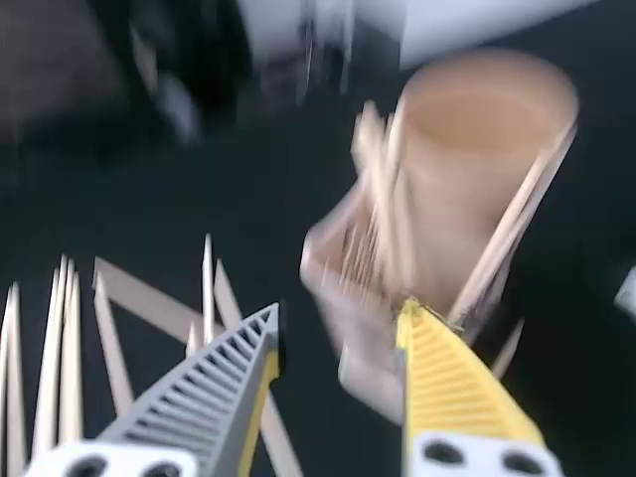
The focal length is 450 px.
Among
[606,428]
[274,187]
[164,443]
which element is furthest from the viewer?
[274,187]

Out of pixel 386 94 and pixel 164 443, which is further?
pixel 386 94

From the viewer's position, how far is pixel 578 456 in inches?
10.95

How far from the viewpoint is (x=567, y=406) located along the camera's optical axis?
294mm

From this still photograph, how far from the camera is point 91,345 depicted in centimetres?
36.5

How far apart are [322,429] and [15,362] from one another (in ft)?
0.841

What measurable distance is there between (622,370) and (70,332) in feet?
1.353

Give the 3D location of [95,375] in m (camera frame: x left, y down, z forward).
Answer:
(0.164, 0.110, 0.351)

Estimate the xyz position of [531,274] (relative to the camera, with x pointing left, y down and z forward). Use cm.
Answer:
(-17.0, 3.2, 34.5)

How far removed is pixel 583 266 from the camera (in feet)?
1.122

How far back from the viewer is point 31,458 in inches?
12.94

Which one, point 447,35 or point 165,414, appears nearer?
point 165,414

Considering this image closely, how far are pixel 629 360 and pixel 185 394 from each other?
32.5 centimetres

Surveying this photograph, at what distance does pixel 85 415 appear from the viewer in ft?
1.106

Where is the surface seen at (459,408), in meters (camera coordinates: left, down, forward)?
(-0.029, 0.034, 0.086)

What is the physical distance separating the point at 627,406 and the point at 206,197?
14.29 inches

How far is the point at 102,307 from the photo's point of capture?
1.250 feet

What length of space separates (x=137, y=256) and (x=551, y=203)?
1.168 feet

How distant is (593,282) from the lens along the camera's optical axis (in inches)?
13.18

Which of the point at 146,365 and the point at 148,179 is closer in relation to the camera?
the point at 146,365

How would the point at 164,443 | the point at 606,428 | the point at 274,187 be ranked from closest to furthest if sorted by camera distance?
1. the point at 164,443
2. the point at 606,428
3. the point at 274,187

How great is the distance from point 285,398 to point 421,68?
36.2cm

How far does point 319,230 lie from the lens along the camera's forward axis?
0.390 metres
